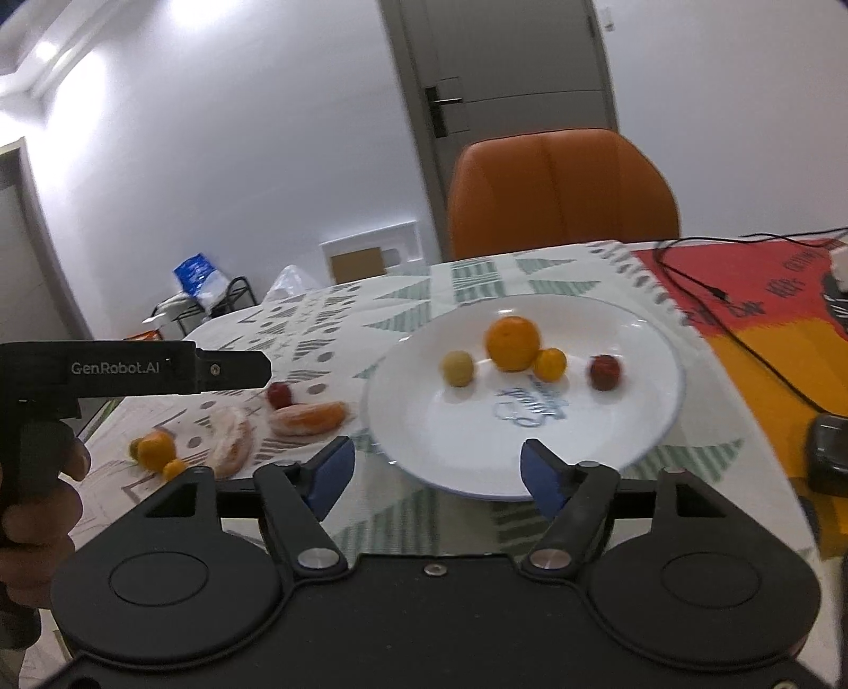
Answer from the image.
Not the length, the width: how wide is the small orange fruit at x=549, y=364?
0.9 in

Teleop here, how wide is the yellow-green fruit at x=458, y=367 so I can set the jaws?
1.0 in

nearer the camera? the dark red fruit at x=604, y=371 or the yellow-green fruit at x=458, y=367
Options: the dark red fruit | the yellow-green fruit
the dark red fruit

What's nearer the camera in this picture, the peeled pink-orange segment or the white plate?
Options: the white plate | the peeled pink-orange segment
the white plate

